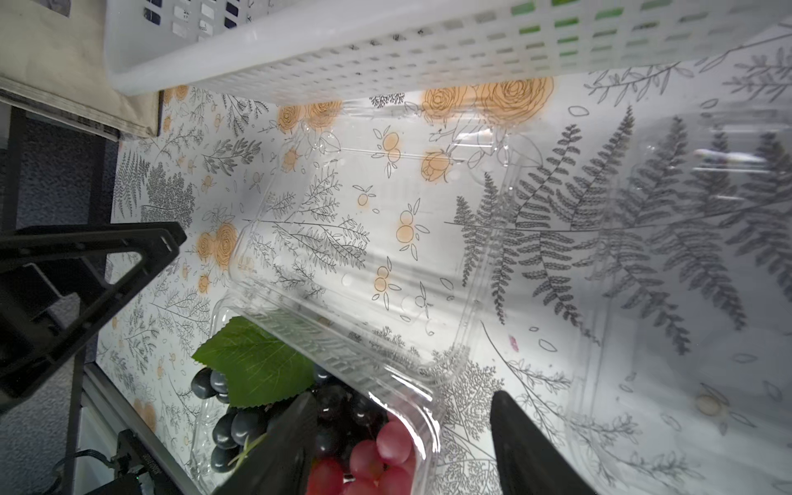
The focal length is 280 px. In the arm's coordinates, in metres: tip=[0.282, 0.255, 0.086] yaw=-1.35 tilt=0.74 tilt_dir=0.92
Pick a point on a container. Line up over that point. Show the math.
Container: pixel (680, 421)
Where the gripper would land: (466, 354)
Error right in the image ≈ 0.089 m
Error up in the image ≈ -0.013 m
Image right, in the arm's axes = (cos(yaw), sin(yaw)) = (cos(-1.35), sin(-1.35)) = (0.219, -0.976)
Image up, in the arm's axes = (-sin(yaw), cos(yaw)) = (0.976, 0.219)
Move = error right * image right + error up * image up = 0.089 * (0.219, -0.976) + (-0.013) * (0.976, 0.219) = (0.007, -0.090) m
Target = tip + move = (0.282, 0.255) + (0.007, -0.090) = (0.289, 0.165) m
Length of the move = sqrt(0.007^2 + (-0.090)^2) = 0.090 m
Lined up to begin with (within 0.02 m)? 0.090 >= 0.02, so no
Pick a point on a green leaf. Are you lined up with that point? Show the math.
Green leaf: pixel (268, 372)
Where the gripper would land: (466, 354)
Error right in the image ≈ -0.106 m
Error up in the image ≈ -0.013 m
Image right, in the arm's axes = (cos(yaw), sin(yaw)) = (cos(-1.35), sin(-1.35)) = (0.219, -0.976)
Image up, in the arm's axes = (-sin(yaw), cos(yaw)) = (0.976, 0.219)
Move = error right * image right + error up * image up = -0.106 * (0.219, -0.976) + (-0.013) * (0.976, 0.219) = (-0.036, 0.101) m
Target = tip + move = (0.282, 0.255) + (-0.036, 0.101) = (0.246, 0.356) m
Length of the move = sqrt((-0.036)^2 + 0.101^2) = 0.107 m
Lined up (within 0.02 m)? 0.107 >= 0.02, so no
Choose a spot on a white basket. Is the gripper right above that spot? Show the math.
White basket: pixel (309, 50)
Where the gripper would land: (466, 354)
Error right in the image ≈ -0.013 m
Error up in the image ≈ 0.105 m
Image right, in the arm's axes = (cos(yaw), sin(yaw)) = (cos(-1.35), sin(-1.35)) = (0.219, -0.976)
Image up, in the arm's axes = (-sin(yaw), cos(yaw)) = (0.976, 0.219)
Move = error right * image right + error up * image up = -0.013 * (0.219, -0.976) + 0.105 * (0.976, 0.219) = (0.100, 0.036) m
Target = tip + move = (0.282, 0.255) + (0.100, 0.036) = (0.382, 0.291) m
Length of the move = sqrt(0.100^2 + 0.036^2) = 0.106 m
Lined up (within 0.02 m)? 0.106 >= 0.02, so no
